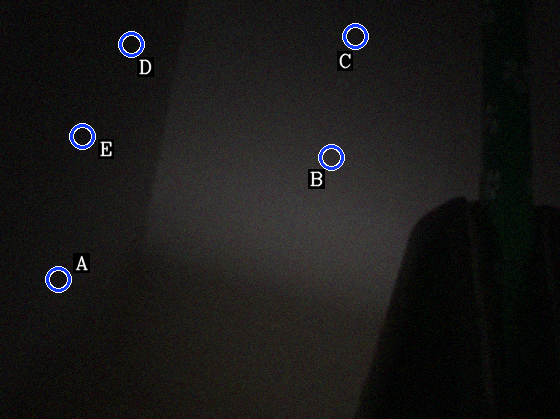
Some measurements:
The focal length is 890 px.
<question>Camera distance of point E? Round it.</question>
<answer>27 centimetres.</answer>
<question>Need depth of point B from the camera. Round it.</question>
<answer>31 centimetres.</answer>
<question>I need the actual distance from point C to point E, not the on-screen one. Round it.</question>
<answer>10 centimetres.</answer>
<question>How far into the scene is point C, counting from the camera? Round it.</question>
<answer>30 centimetres.</answer>
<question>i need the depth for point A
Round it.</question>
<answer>28 centimetres.</answer>
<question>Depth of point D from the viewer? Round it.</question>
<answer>28 centimetres.</answer>
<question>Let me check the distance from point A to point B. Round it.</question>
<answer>10 centimetres.</answer>
